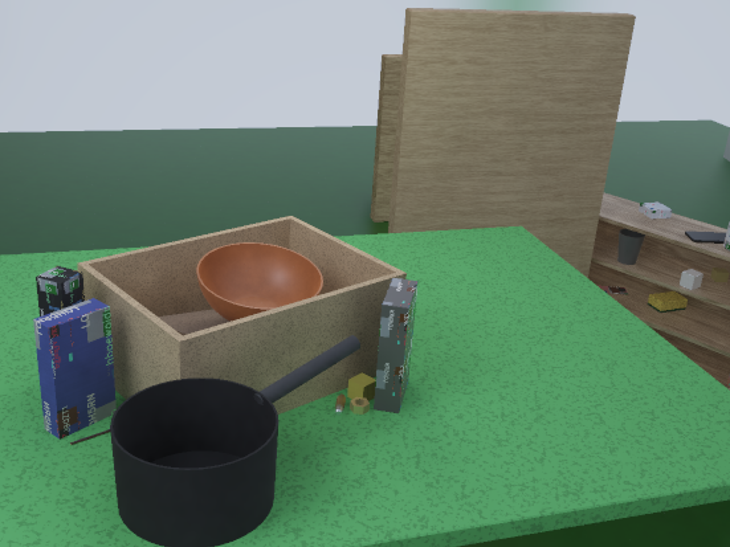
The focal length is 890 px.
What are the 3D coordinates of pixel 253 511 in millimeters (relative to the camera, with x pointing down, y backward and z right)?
(285, -1062, -133)

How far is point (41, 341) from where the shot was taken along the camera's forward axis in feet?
3.844

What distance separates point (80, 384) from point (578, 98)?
163.7cm

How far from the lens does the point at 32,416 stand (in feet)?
4.152

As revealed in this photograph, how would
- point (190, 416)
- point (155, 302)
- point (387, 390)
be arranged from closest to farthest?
point (190, 416) → point (387, 390) → point (155, 302)

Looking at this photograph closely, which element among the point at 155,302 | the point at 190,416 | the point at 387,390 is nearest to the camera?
the point at 190,416

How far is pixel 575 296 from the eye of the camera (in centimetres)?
176.6

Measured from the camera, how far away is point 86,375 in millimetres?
1222

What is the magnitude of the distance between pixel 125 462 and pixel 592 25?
1780 mm

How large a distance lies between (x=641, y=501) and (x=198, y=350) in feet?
2.037

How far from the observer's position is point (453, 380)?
1432 millimetres

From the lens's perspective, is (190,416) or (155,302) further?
(155,302)

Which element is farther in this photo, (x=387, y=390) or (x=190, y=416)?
(x=387, y=390)

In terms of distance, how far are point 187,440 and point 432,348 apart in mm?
492

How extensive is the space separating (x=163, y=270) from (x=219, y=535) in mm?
529

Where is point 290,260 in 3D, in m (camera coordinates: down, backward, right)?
(-0.021, -1.442, -0.120)

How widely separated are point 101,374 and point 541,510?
62.4 centimetres

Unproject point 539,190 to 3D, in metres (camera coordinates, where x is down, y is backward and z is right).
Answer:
(-0.230, -2.471, 0.483)

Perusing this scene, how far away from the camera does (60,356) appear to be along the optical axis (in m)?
1.177

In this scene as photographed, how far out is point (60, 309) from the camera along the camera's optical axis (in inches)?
48.37

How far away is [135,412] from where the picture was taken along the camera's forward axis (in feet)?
3.706

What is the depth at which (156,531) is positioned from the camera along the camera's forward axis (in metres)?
1.032
